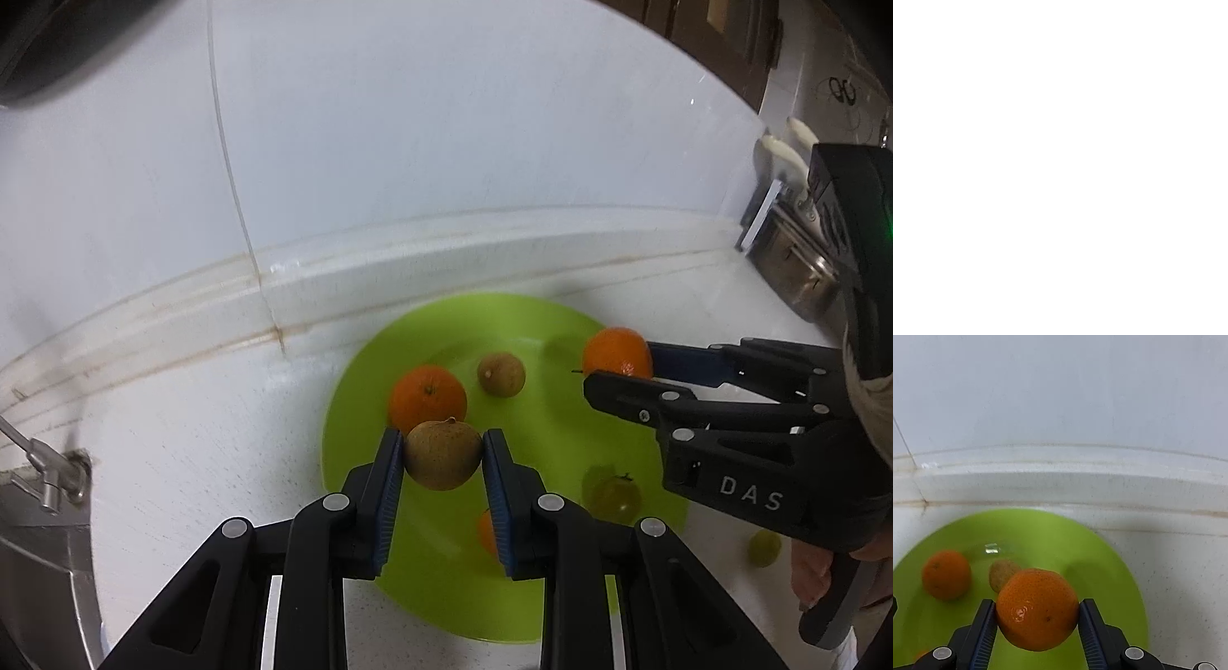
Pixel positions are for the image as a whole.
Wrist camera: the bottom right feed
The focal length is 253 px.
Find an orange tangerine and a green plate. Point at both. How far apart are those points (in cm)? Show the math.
Orange tangerine: pixel (1037, 608), depth ≈ 10.5 cm
Green plate: pixel (1099, 551), depth ≈ 19.5 cm
Offset in the image plane ≈ 5.3 cm
Depth offset = 19.5 − 10.5 = 9.0 cm
Total distance = √(offset in the image plane² + depth offset²) = √(5.3² + 9.0²) = 10.4 cm
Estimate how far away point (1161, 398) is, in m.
0.162
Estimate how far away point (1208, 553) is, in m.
0.201
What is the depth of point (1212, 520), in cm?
22.2
